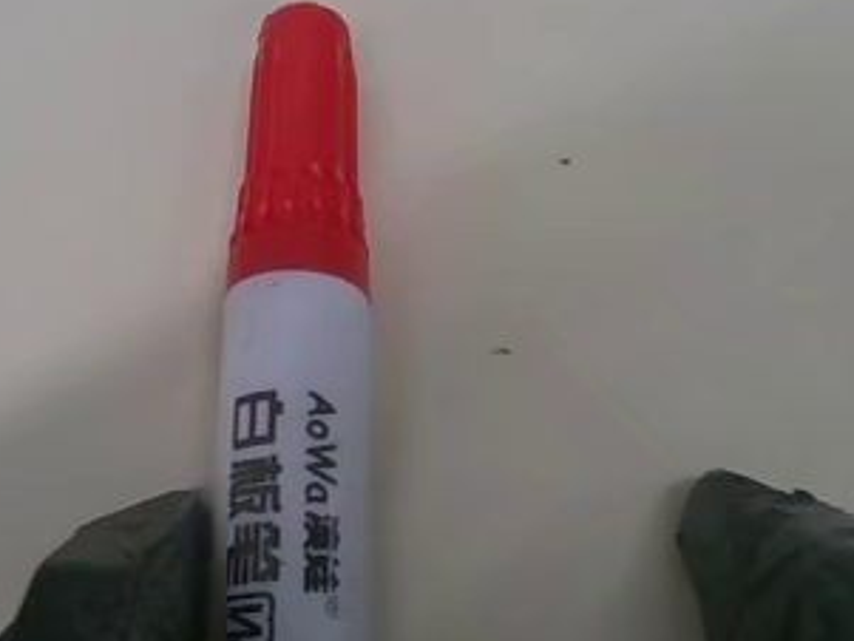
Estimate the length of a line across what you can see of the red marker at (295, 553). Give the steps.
Actual size ≈ 1.3 cm
Edge pixels: (219, 553), (370, 553)
Apparent size = 370 - 219 = 151 px
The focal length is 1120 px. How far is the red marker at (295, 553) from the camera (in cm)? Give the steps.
Distance from the camera = focal length * actual size / apparent size = 1120 * 1.3 / 151 = 9.6 cm
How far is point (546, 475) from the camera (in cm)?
11.0
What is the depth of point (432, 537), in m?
0.108
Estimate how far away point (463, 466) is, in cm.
11.1
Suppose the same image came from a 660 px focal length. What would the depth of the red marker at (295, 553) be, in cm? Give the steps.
Distance from the camera = focal length * actual size / apparent size = 660 * 1.3 / 151 = 5.7 cm
